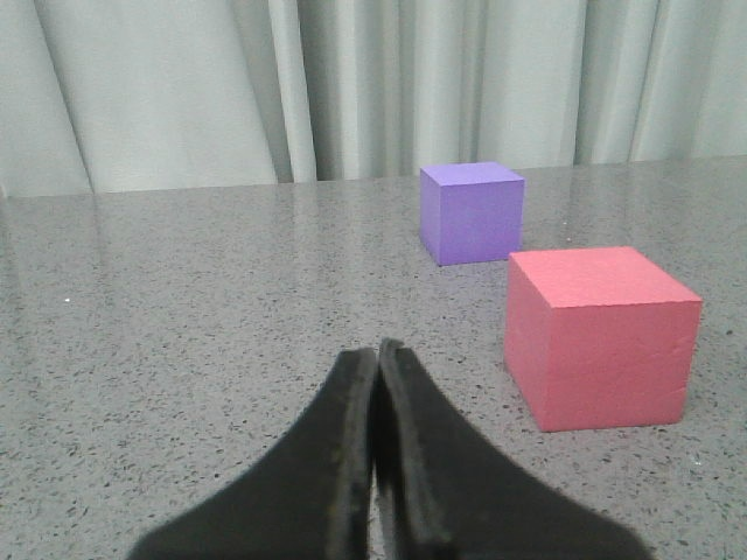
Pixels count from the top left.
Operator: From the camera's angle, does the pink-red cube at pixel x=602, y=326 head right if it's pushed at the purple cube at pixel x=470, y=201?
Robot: no
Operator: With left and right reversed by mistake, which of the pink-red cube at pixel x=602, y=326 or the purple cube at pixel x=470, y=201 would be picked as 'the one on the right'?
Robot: the purple cube
